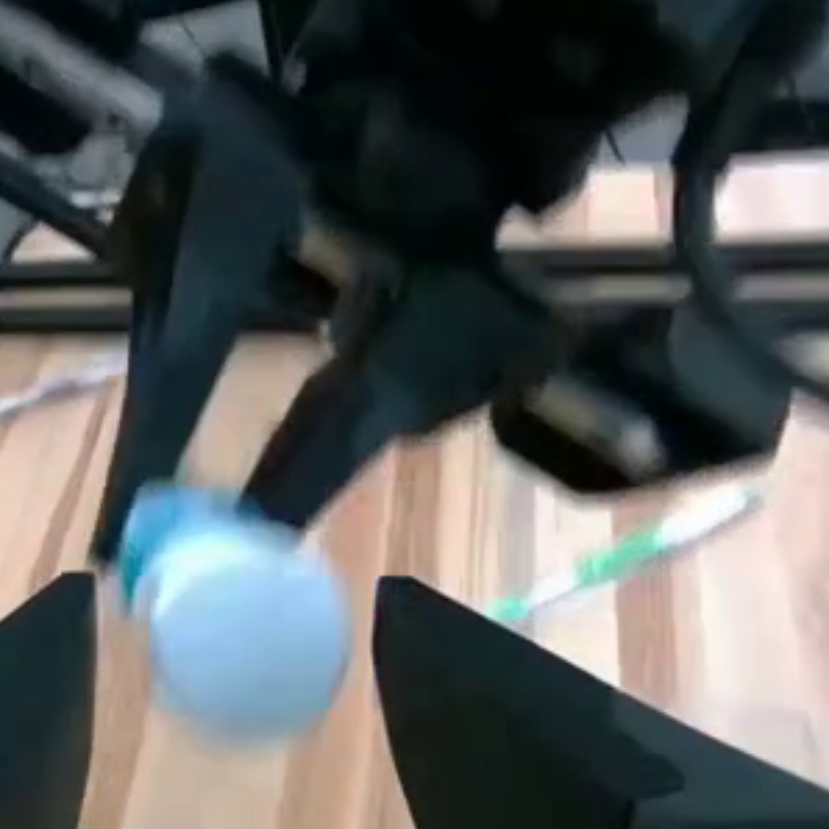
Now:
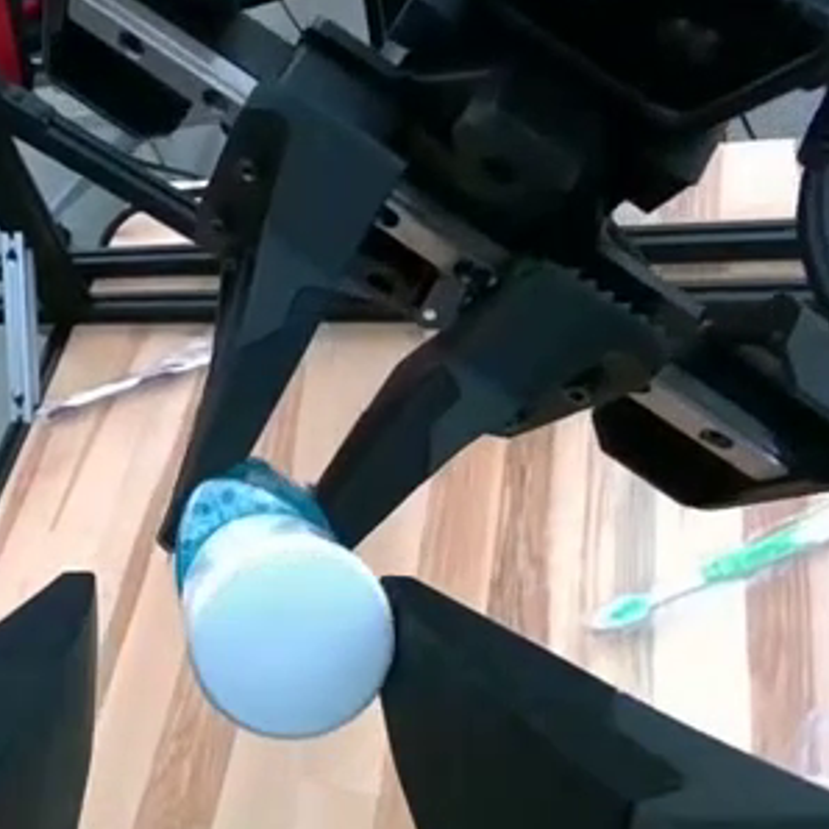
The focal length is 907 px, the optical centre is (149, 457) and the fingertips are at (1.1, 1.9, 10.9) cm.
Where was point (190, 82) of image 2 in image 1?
[95, 101]
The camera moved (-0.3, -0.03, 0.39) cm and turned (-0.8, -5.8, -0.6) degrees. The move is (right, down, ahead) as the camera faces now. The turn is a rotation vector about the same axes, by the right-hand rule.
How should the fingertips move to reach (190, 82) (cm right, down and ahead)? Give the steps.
Same point in image 1: (95, 101)
Lens distortion: small
Without the rotation = (95, 101) rotated by (0.8, 5.8, 0.6) degrees = (191, 86)
Shift in y = 86 - 82 = 4 px, too small to triangulate
Estimated depth ≈ 18.5 cm
Right of the camera = (x - centre x) * depth / focal length = (190 - 149) * 18.5 / 907 = 0.8 cm
Down from the camera = (y - centre y) * depth / focal length = (82 - 457) * 18.5 / 907 = -7.6 cm
From the fingertips = (right, down, depth) - fingertips = (0.8, -7.6, 18.5) - (1.1, 1.9, 10.9) = (-0.3, -9.5, 7.6) cm
Between the fingers? no
